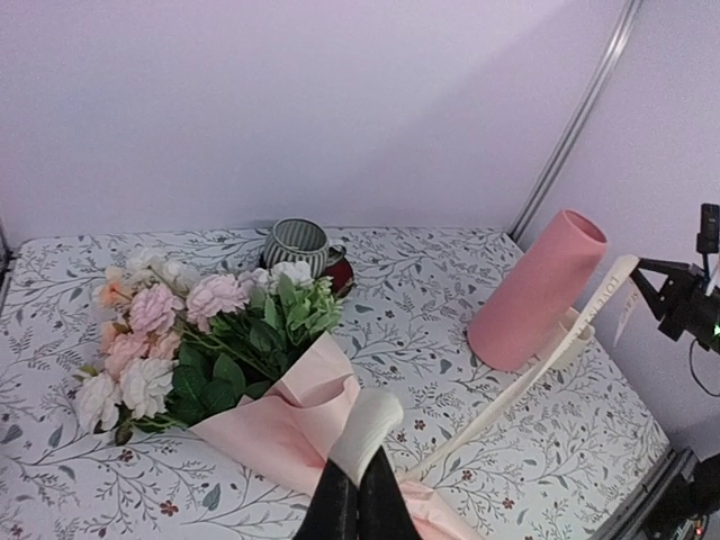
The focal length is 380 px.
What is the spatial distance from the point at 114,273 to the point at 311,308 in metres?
0.29

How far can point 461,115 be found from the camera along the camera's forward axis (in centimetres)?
68.8

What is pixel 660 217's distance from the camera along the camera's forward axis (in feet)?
2.13

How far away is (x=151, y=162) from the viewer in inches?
20.54

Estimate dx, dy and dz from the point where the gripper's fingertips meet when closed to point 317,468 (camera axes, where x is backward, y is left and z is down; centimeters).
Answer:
(-25.2, 3.9, 15.2)

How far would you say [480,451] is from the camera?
0.47 meters

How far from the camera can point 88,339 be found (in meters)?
0.42

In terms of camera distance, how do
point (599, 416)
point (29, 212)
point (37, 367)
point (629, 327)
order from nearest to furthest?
1. point (37, 367)
2. point (29, 212)
3. point (599, 416)
4. point (629, 327)

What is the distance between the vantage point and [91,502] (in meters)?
0.28

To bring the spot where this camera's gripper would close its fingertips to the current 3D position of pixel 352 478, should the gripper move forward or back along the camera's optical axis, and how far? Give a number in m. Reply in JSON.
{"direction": "back", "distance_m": 0.019}

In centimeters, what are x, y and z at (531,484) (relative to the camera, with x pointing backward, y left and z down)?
(-44.4, -24.8, 31.1)

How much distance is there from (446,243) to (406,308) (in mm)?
264

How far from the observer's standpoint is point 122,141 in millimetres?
476

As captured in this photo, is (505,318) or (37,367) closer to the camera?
(37,367)

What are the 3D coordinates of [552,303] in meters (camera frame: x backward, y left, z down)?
(-0.497, -0.280, 0.055)

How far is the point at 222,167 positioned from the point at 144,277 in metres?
0.21

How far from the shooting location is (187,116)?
49.9 cm

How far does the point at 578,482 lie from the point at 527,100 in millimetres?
736

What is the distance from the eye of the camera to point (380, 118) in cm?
63.2

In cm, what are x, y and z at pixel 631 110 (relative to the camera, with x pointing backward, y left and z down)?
(-67.9, -63.5, -35.5)

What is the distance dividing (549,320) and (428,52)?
472 mm

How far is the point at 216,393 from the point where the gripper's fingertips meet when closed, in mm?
318

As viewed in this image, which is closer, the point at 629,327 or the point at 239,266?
the point at 239,266

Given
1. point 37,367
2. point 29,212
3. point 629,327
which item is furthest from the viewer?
point 629,327

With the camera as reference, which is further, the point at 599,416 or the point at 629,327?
the point at 629,327

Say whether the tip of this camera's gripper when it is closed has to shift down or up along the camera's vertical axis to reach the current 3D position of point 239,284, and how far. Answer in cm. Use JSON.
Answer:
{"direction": "up", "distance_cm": 2.9}

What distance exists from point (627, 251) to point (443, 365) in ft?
1.78
